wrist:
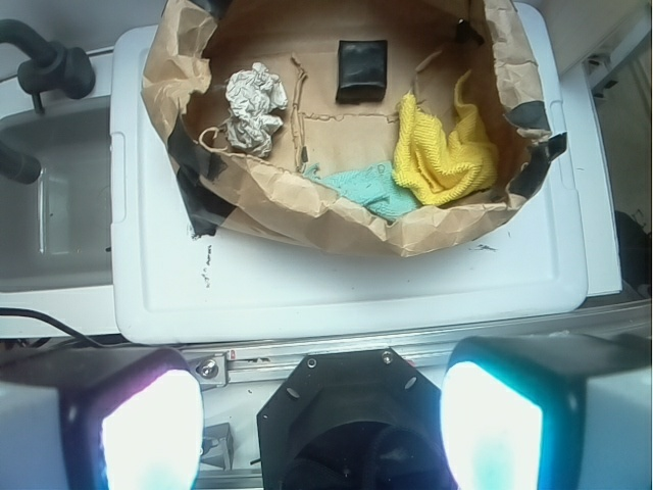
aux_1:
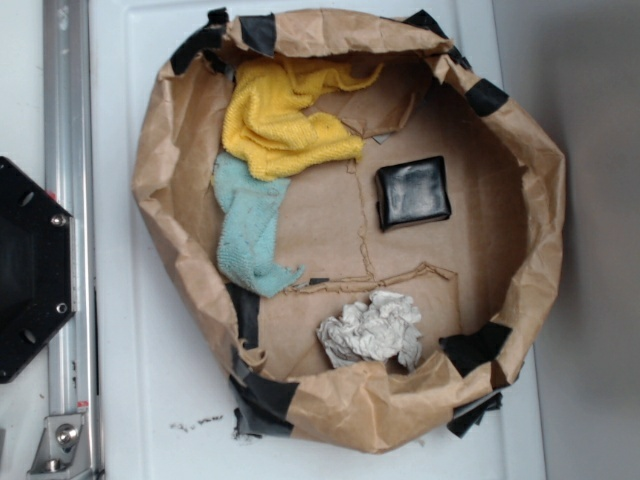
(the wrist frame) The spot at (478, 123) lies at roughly twenty-six centimetres from the camera.
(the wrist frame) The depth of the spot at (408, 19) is thirty centimetres.
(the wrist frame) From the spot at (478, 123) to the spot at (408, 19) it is twelve centimetres.
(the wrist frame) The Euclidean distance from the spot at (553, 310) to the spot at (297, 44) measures thirty-four centimetres.
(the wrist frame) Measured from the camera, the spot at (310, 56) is thirty-one centimetres away.
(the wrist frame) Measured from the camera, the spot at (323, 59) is thirty-one centimetres away.
